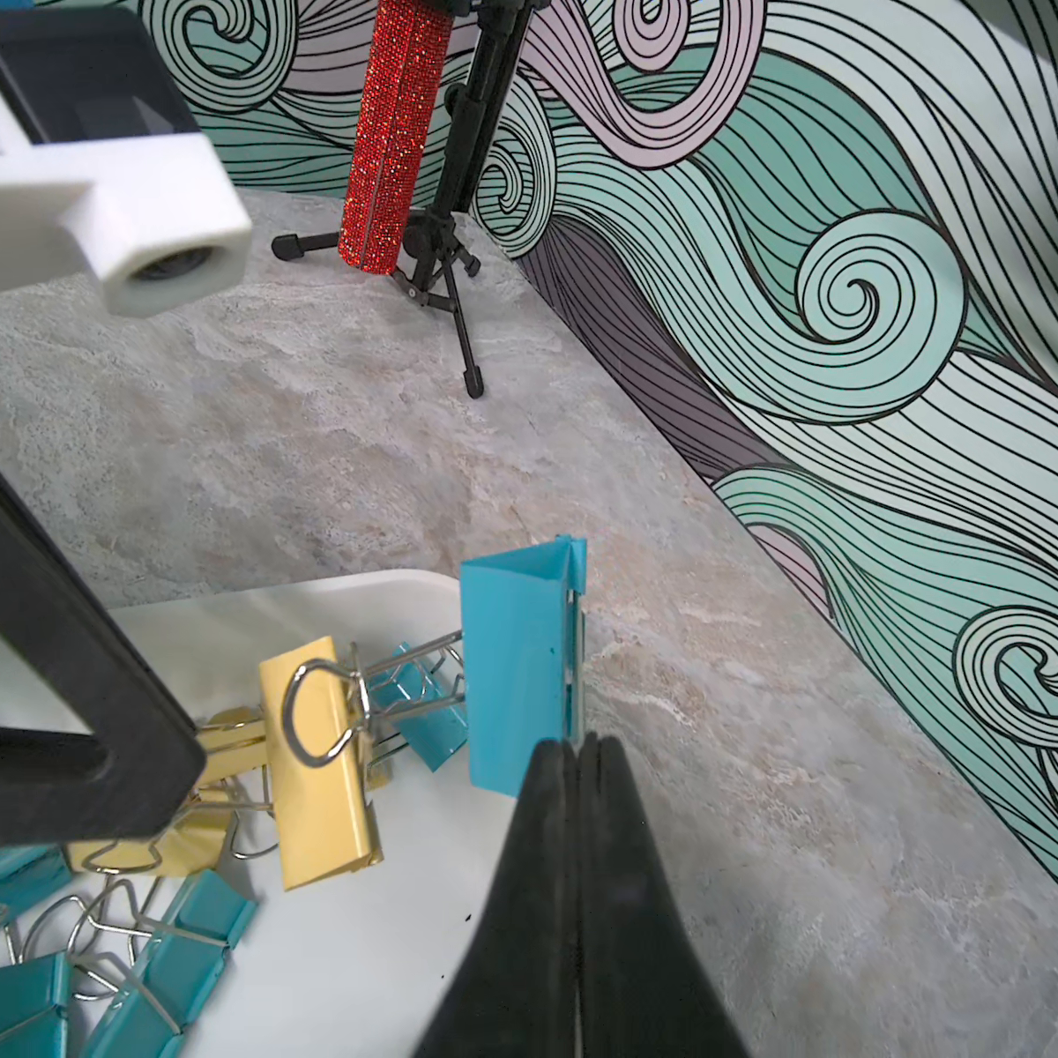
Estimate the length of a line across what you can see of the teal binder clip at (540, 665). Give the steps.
Physical span ≈ 2.6 cm
Edges: (465, 665), (581, 665)
Apparent span = 581 − 465 = 116 px
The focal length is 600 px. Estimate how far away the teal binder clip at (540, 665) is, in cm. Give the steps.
Distance from the camera = focal length × physical span / apparent span = 600 × 2.6 / 116 = 13.4 cm
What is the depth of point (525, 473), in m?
0.483
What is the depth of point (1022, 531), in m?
0.432
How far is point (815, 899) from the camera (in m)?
0.345
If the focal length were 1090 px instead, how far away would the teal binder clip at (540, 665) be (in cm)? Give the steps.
Distance from the camera = focal length × physical span / apparent span = 1090 × 2.6 / 116 = 24.4 cm
